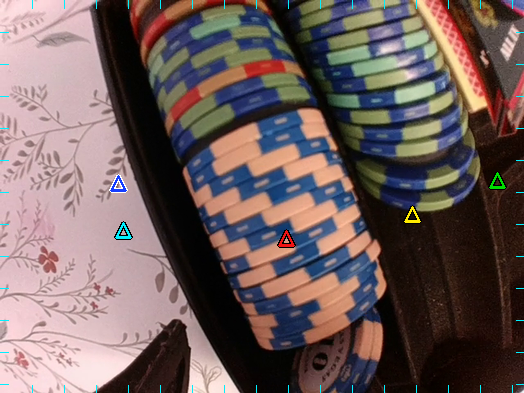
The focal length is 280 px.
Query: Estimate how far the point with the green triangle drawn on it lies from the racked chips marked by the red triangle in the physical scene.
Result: The distance of the racked chips marked by the red triangle from the point with the green triangle drawn on it is about 81 millimetres.
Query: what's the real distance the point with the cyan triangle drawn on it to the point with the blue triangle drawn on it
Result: In the real scene, the point with the cyan triangle drawn on it and the point with the blue triangle drawn on it are separated by 19 millimetres, point to point.
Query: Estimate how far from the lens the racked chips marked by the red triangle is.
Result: Measured from the camera, the racked chips marked by the red triangle is 54 millimetres away.
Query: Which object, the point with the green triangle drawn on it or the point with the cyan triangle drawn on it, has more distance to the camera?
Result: Of the point with the green triangle drawn on it and the point with the cyan triangle drawn on it, the more remote from the camera is the point with the cyan triangle drawn on it.
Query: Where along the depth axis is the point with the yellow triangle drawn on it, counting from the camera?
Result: The distance between the lens and the point with the yellow triangle drawn on it is 89 millimetres.
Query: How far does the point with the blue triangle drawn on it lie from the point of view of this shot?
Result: The camera's distance to the point with the blue triangle drawn on it comes out to 102 millimetres.
